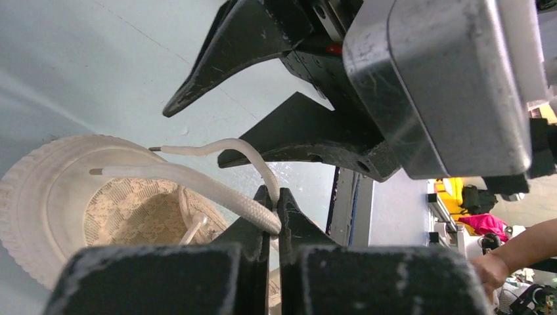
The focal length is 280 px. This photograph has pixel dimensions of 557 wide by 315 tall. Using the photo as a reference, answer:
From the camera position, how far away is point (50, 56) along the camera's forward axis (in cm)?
18.4

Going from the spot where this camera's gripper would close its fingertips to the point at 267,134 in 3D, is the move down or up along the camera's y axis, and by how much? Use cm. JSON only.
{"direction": "up", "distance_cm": 3.2}

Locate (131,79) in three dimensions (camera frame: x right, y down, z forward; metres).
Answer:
(-0.118, -0.062, 0.222)

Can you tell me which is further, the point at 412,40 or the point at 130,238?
the point at 130,238

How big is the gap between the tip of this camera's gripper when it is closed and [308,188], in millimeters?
241

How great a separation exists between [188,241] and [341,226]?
0.307m

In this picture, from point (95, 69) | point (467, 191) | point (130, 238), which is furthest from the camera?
point (467, 191)

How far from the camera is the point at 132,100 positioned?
22.1cm

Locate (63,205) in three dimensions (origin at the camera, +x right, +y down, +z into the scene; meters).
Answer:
(-0.105, 0.023, 0.136)

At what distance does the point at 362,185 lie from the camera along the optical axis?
0.507 metres

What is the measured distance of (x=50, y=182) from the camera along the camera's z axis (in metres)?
0.135

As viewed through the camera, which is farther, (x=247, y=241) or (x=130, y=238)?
(x=130, y=238)

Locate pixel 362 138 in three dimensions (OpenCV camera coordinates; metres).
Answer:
(0.038, -0.009, 0.129)

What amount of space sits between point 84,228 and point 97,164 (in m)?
0.034

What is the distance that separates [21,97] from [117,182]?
8.4cm

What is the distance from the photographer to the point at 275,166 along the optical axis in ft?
1.117

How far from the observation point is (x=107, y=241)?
0.156 metres

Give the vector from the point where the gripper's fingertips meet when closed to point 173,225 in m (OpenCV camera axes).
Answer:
(-0.072, 0.029, 0.046)

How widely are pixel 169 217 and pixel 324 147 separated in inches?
4.77

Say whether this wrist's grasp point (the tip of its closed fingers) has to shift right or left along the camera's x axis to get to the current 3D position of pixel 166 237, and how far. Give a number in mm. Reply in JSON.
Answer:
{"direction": "left", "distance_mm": 74}

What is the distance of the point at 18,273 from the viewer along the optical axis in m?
0.157

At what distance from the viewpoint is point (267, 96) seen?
1.145 ft

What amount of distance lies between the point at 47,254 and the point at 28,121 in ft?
0.287

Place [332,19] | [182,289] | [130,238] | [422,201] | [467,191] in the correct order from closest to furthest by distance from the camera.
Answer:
[182,289], [332,19], [130,238], [422,201], [467,191]

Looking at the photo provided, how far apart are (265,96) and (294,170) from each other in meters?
0.101

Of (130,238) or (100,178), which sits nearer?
(100,178)

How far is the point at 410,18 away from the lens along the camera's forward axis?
0.062 m
